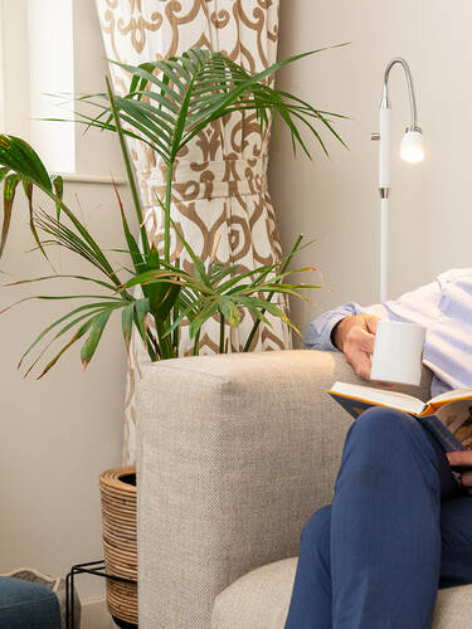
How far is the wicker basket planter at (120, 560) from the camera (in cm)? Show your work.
Edge pixels: (118, 467), (121, 628)
Real size ≈ 34.8 cm
Apparent size = sqrt((121 - 118)^2 + (628 - 467)^2) = 161 px
Focal length ≈ 980 px
Depth = focal length * real size / apparent size = 980 * 34.8 / 161 = 211.8 cm
